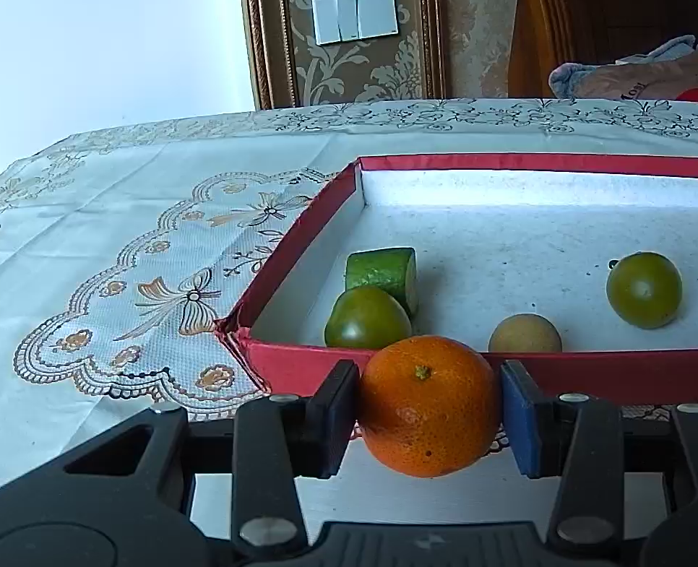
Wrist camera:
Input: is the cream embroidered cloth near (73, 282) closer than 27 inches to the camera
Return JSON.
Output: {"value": true}
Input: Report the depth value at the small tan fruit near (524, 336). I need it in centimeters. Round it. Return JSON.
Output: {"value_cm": 19}
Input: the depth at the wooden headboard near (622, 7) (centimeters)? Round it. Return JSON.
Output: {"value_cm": 117}
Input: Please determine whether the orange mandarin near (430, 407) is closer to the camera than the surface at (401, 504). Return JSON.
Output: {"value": true}
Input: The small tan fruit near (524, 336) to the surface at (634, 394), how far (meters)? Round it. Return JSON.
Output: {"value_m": 0.05}
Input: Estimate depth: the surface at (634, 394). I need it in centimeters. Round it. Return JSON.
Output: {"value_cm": 17}
